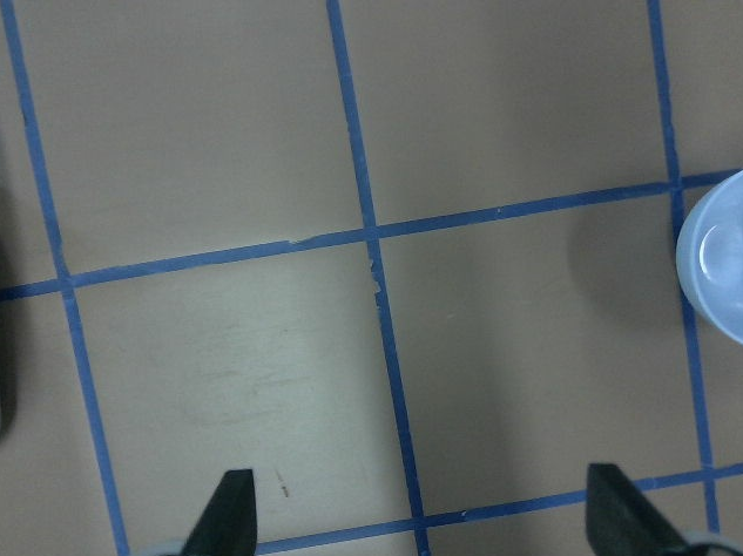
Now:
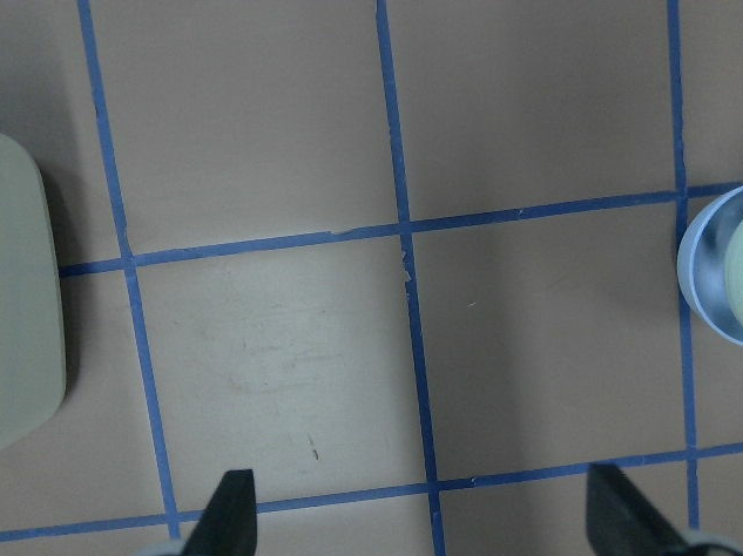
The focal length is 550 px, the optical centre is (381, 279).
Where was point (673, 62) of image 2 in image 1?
[658, 39]
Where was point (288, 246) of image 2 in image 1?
[242, 259]
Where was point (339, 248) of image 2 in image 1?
[300, 258]
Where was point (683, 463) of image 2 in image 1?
[700, 486]
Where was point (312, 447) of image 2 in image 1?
[281, 483]
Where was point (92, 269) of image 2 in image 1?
[25, 292]
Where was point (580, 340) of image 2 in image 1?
[574, 351]
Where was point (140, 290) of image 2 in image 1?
[80, 314]
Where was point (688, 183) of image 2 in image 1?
[681, 173]
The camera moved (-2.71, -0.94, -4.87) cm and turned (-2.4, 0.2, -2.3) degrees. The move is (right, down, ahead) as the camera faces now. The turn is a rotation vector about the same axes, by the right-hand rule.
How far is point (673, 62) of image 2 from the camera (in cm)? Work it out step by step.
Same point in image 1: (658, 39)
Lens distortion: small
Without the rotation = (658, 39) rotated by (2.4, -0.2, 2.3) degrees = (671, 23)
Shift in y = 23 − 62 = -39 px
Pixels from centre = 23 − 279 = -256 px
Depth = (focal length × move down − pixels from centre × move ahead) / shift = (550 × (-0.94) − (-256) × (-4.87)) / (-39) = (-517 − 1246.72) / (-39) = -1763.72 / (-39) = 45.2 cm
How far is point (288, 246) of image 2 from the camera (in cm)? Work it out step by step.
Same point in image 1: (242, 259)
Lens distortion: small
Without the rotation = (242, 259) rotated by (2.4, -0.2, 2.3) degrees = (241, 230)
Shift in x = 241 − 288 = -47 px
Pixels from centre = 241 − 381 = -140 px
Depth = (focal length × move right − pixels from centre × move ahead) / shift = (550 × (-2.71) − (-140) × (-4.87)) / (-47) = (-1490.5 − 681.8) / (-47) = -2172.3 / (-47) = 46.2 cm
